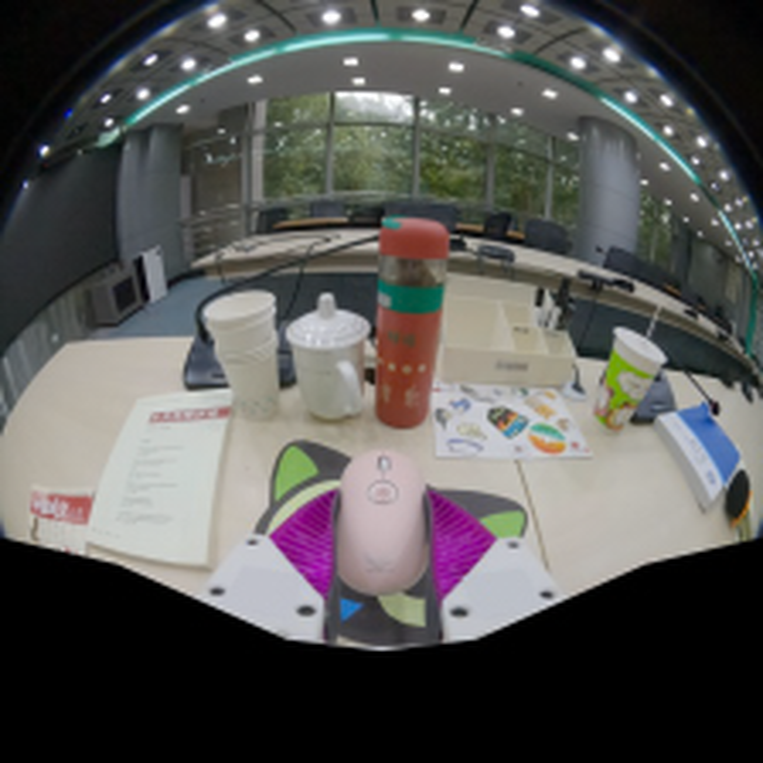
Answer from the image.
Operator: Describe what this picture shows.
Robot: A gripper's purple-padded fingers are around a pink computer mouse on a meeting room table, with cups, a bottle, papers and a box nearby.
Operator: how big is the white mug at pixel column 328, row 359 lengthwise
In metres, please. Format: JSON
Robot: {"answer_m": 0.134}
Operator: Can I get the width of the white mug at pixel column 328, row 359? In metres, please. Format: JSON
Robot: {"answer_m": 0.069}
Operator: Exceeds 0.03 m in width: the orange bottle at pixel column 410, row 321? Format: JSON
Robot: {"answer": true}
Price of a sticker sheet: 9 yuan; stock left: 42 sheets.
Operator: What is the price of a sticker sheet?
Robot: 9 yuan
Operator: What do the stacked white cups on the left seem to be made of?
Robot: They seem to be made of paper.
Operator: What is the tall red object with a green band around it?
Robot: It is a drink bottle.
